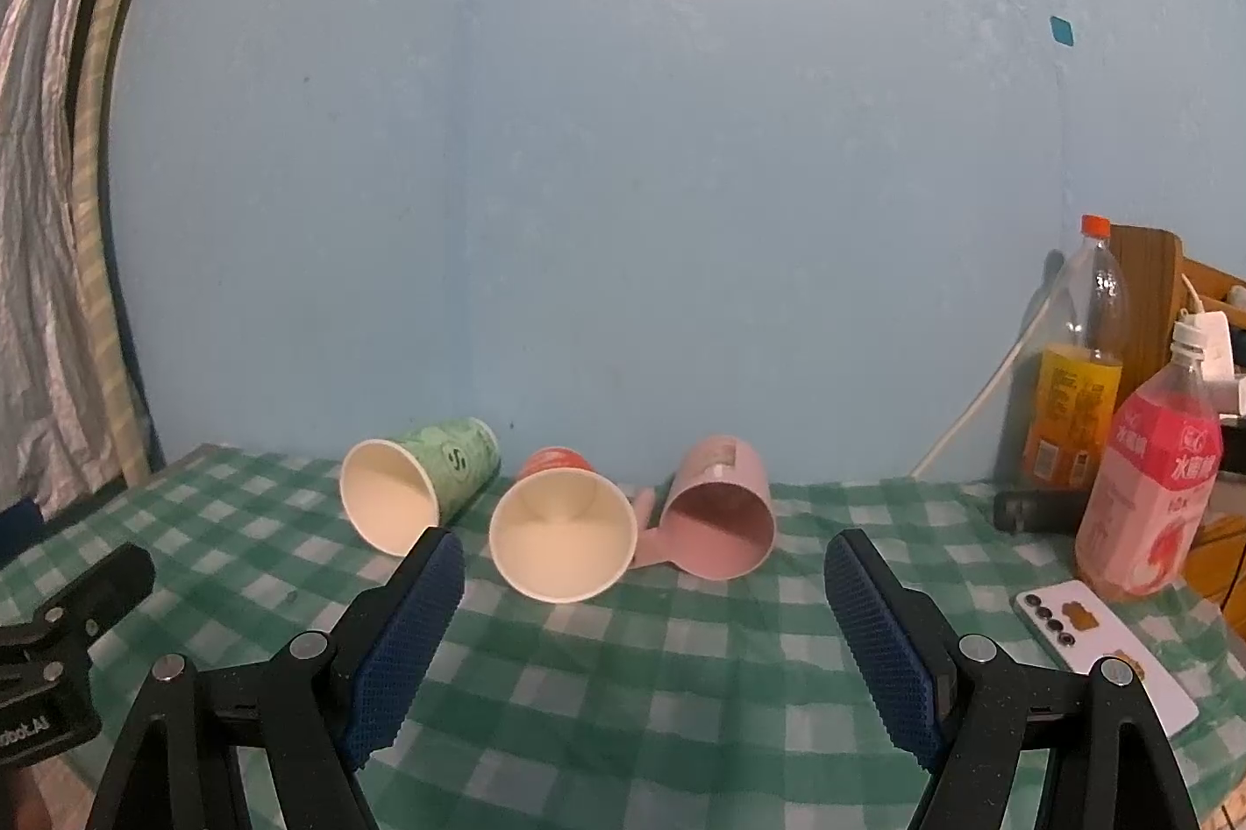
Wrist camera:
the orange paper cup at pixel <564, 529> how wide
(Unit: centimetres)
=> Somewhere near 8.9 centimetres.
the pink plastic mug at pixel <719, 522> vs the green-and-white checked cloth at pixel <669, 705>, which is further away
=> The pink plastic mug is more distant.
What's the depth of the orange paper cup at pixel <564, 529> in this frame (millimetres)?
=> Maybe 345 millimetres.
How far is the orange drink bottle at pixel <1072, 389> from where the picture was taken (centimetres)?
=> It's about 36.0 centimetres away.
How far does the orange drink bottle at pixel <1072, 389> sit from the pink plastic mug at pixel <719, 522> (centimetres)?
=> Around 32.4 centimetres, point to point.
